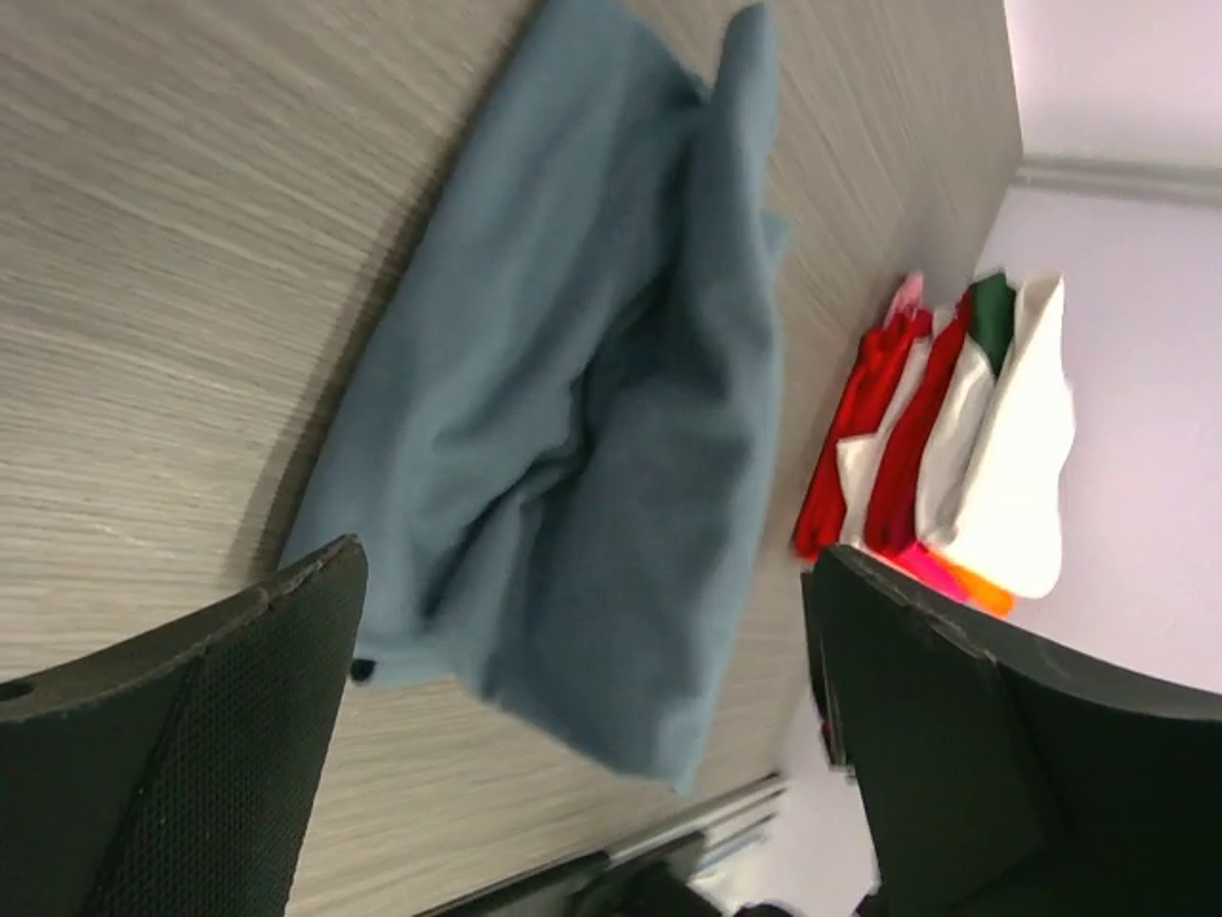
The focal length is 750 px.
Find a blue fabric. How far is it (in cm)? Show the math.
Pixel: (548, 453)
Endpoints: (481, 695), (666, 51)
Span in pixels = √((666 − 481)² + (695 − 51)²) = 670 px
True span ≈ 25.4 cm
Depth = focal length × true span / span in pixels = 750 × 25.4 / 670 = 28.4 cm
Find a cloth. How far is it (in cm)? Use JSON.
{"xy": [999, 524], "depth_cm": 56.8}
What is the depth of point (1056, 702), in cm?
7.2
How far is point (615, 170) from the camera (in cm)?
27.8
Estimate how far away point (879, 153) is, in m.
0.503
